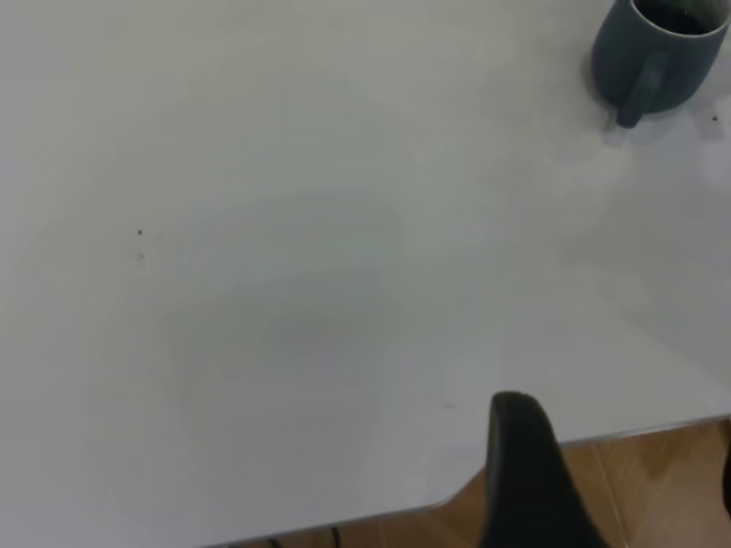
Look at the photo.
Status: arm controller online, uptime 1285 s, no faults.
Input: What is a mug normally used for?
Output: Drinking hot beverages
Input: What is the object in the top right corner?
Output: A dark mug
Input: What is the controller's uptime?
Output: The controller's uptime is 1285 s.
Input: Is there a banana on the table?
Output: No, there is no banana on the table.
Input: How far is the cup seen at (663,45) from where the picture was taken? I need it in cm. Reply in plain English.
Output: I'd say 52.2 centimetres.
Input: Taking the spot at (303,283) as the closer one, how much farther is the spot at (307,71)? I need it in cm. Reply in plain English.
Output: Roughly 8.4 centimetres farther from the camera.
